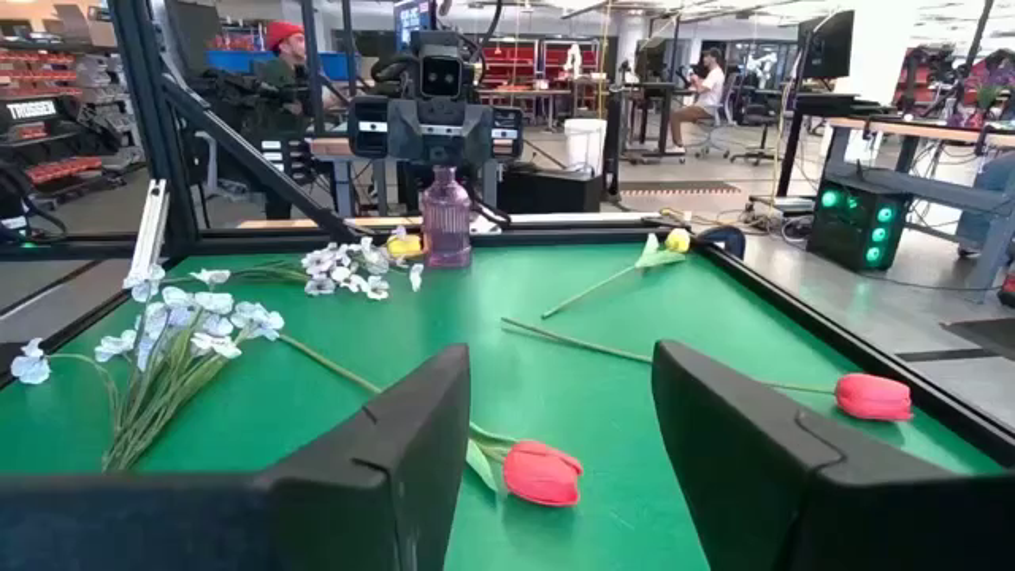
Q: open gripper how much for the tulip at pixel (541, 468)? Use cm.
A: Best guess: 3.2 cm.
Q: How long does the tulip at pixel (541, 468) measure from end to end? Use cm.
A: Estimated 4.6 cm.
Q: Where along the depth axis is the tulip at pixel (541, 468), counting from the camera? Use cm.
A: It's 29.8 cm away.
